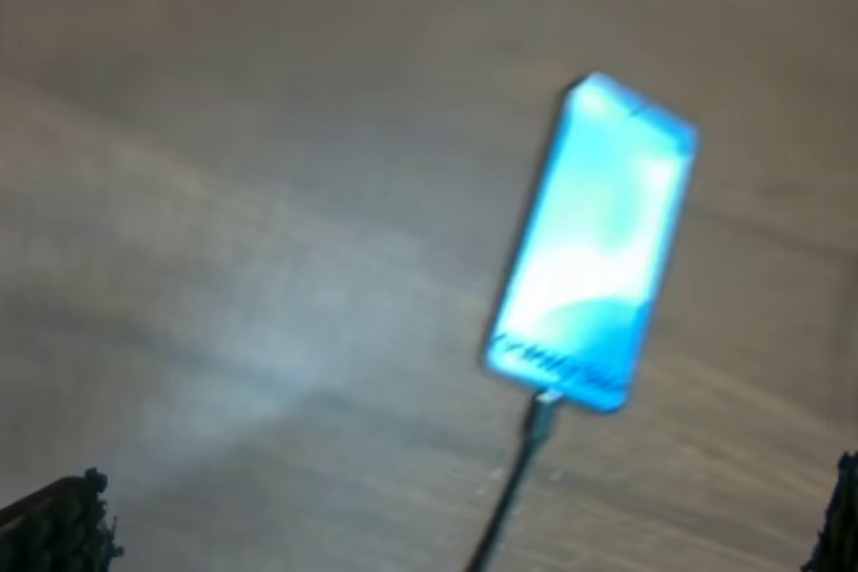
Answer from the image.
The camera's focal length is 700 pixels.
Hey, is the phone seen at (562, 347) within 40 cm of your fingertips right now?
Yes.
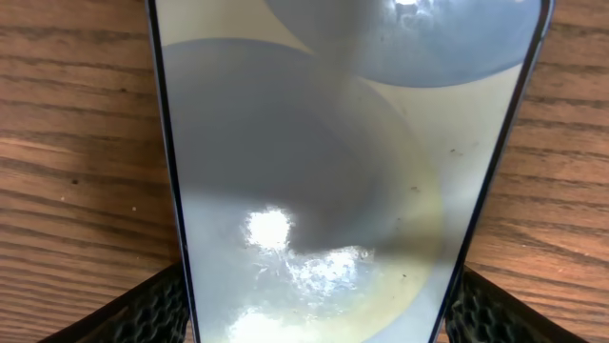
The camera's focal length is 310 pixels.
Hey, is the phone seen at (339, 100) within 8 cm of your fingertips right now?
Yes.
